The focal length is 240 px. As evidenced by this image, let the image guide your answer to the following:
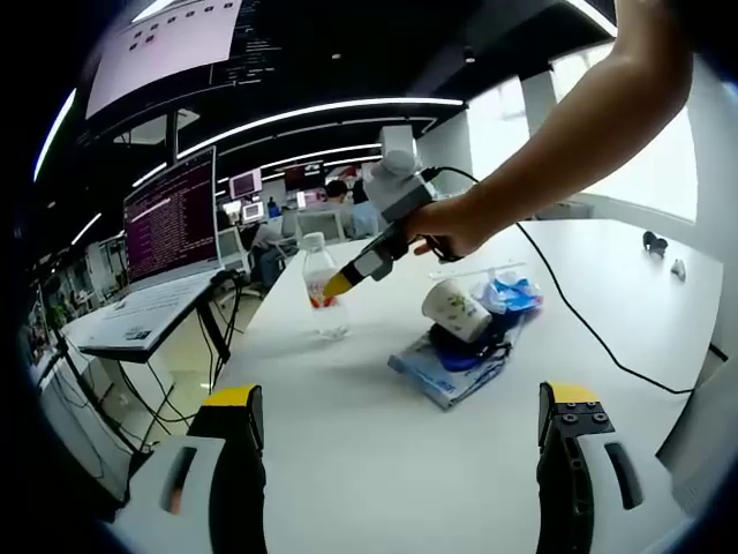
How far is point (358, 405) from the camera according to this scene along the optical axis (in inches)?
10.50

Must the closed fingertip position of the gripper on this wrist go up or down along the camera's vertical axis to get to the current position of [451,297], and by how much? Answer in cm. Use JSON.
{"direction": "up", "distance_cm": 3.4}

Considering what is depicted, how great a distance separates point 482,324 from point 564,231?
1.053 m

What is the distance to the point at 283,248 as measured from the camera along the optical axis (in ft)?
8.854

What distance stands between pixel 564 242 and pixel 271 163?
6.464 meters

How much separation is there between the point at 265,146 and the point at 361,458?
6.339 metres

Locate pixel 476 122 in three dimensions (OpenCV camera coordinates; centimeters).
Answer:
(158.4, -305.0, 366.7)

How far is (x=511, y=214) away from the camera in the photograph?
231mm

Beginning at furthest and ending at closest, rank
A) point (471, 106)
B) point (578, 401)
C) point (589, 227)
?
point (471, 106), point (589, 227), point (578, 401)

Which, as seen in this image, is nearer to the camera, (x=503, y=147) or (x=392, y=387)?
(x=392, y=387)

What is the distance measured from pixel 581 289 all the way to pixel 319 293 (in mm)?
564

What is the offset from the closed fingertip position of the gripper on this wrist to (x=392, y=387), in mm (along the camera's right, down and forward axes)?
(3, 79, 168)

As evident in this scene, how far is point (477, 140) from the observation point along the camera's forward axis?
3.843m

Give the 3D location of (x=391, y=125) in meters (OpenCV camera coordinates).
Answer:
(-0.027, -3.931, 5.096)

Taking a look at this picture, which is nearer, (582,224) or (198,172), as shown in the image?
(198,172)

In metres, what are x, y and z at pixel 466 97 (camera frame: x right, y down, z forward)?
(1.422, -3.612, 3.530)

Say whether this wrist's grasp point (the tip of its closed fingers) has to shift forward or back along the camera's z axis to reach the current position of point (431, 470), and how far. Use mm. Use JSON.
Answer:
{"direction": "forward", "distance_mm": 55}

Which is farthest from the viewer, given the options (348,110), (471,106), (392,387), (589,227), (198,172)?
(348,110)

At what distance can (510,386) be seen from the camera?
10.29 inches

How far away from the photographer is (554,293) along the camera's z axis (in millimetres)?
455

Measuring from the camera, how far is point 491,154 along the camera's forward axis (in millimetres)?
3603

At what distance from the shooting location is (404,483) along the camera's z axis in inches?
6.67

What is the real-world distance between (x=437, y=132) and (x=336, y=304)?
20.531 feet

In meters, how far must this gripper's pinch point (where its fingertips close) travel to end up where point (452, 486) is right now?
0.145

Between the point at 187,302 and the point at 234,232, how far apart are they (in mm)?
2370

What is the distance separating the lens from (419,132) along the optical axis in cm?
568.8

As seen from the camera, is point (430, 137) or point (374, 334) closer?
point (374, 334)
